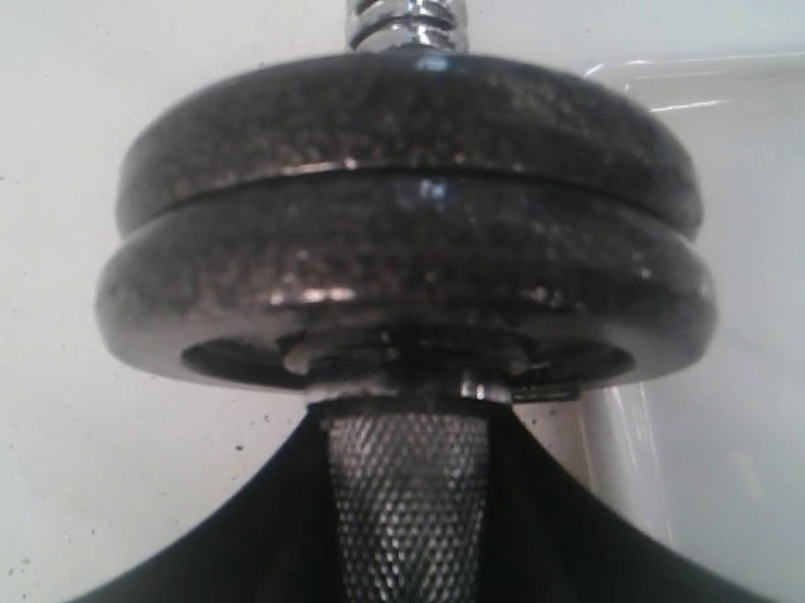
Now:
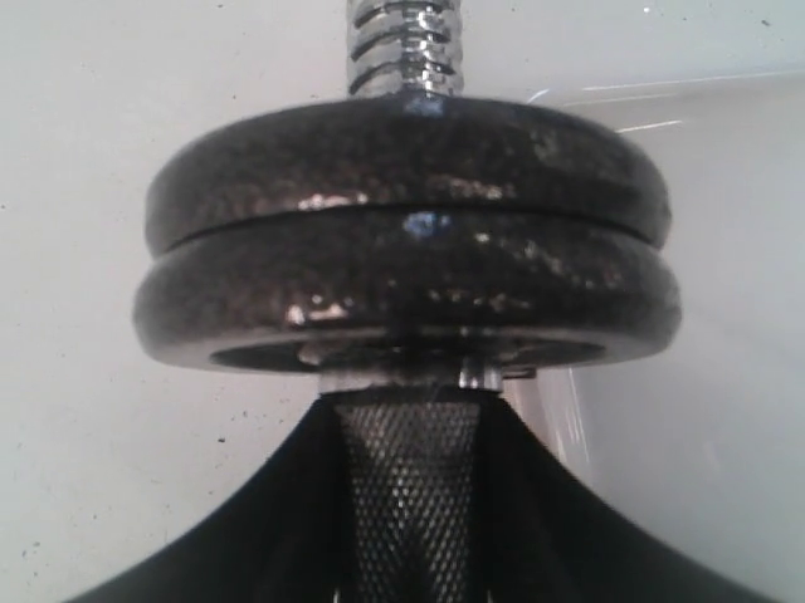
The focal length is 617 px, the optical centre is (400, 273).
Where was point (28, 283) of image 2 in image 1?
[25, 266]
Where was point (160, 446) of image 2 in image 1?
[167, 453]
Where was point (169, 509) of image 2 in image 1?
[176, 525]
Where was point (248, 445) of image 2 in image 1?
[267, 454]
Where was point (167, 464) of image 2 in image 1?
[175, 473]
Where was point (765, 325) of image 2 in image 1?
out of view
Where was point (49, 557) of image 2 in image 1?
[40, 576]
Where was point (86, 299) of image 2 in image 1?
[88, 286]
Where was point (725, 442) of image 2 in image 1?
out of view
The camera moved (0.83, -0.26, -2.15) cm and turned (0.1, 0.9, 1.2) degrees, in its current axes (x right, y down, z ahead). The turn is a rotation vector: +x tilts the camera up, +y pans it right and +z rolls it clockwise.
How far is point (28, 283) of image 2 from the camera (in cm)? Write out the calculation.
In image 1: (25, 266)
Lens distortion: small
Corrected for the turn = (25, 266) rotated by (-0.1, -0.9, -1.2) degrees = (12, 275)
Disparity in x = 12 − 28 = -16 px
Pixels from centre = 12 − 400 = -388 px
Depth = (focal length × move right − pixels from centre × move ahead) ÷ disparity = (617 × 0.83 − (-388) × (-2.15)) ÷ (-16) = (512.11 − 834.2) ÷ (-16) = -322.09 ÷ (-16) = 20.1 cm
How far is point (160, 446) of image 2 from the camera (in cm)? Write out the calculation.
In image 1: (167, 453)
Lens distortion: small
Corrected for the turn = (167, 453) rotated by (-0.1, -0.9, -1.2) degrees = (160, 460)
Disparity in y = 460 − 446 = 14 px
Pixels from centre = 460 − 273 = 187 px
Depth = (focal length × move down − pixels from centre × move ahead) ÷ disparity = (617 × (-0.26) − 187 × (-2.15)) ÷ 14 = (-160.42 − (-402.05)) ÷ 14 = 241.63 ÷ 14 = 17.3 cm
